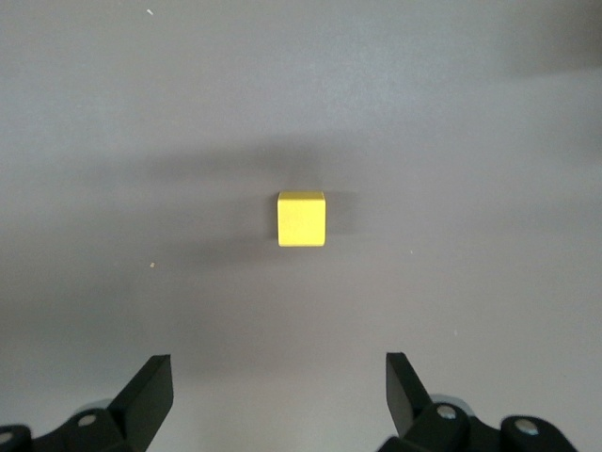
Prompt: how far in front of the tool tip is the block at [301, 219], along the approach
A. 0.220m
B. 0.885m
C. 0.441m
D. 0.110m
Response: A

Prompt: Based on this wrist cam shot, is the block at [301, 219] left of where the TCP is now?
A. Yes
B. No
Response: B

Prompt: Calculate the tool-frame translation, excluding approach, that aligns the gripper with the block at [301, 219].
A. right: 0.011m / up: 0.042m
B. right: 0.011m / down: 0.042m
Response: A

